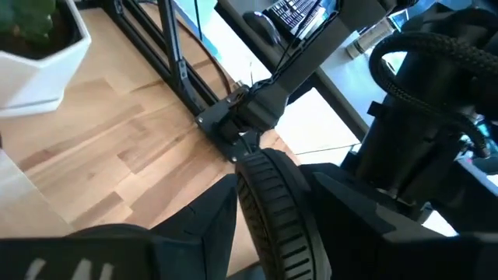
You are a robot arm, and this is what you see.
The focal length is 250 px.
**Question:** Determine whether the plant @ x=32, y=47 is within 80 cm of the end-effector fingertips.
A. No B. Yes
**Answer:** B.

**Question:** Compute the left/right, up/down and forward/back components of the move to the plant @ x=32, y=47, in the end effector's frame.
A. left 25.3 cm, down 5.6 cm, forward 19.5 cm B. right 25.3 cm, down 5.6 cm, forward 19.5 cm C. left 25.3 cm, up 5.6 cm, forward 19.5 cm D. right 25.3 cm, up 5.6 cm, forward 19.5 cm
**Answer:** C.

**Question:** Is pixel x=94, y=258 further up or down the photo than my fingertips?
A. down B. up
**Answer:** A.

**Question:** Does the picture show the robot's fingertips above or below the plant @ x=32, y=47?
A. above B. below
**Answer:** B.

